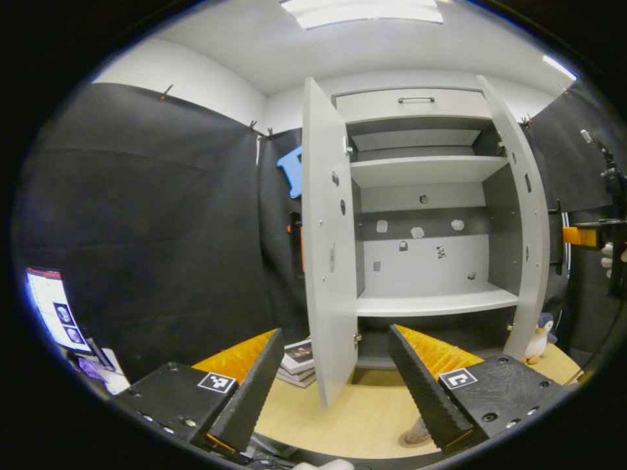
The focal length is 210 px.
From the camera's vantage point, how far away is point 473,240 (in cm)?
57.4

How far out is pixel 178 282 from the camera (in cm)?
69.9

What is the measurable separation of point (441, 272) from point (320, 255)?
1.835ft

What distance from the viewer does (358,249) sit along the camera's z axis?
0.633m

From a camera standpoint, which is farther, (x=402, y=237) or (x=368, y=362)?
(x=402, y=237)

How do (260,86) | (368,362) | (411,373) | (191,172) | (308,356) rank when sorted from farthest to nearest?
(260,86) → (191,172) → (308,356) → (368,362) → (411,373)

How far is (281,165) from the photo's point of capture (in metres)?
1.120

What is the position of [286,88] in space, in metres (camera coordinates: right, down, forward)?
(-0.314, -1.598, 1.533)

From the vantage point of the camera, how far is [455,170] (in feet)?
1.585

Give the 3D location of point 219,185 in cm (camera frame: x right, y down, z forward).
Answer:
(-45.1, -26.6, 89.3)

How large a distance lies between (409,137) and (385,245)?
0.441 m

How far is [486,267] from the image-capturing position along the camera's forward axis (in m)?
0.549

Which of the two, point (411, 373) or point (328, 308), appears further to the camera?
point (328, 308)

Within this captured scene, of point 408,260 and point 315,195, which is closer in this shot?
point 315,195

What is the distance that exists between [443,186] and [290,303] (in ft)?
3.257

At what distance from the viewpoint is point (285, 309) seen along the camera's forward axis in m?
1.111

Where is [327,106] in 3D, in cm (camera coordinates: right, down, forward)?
(2.2, -32.0, 37.7)

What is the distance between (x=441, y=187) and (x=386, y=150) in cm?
25.9

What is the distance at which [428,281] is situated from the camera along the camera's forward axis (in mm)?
644

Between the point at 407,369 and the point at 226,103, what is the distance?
71.45 inches

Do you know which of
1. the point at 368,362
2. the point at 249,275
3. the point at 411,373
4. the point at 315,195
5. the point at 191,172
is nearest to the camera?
the point at 411,373

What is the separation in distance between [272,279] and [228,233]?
1.259 feet

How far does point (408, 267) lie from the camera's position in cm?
67.2
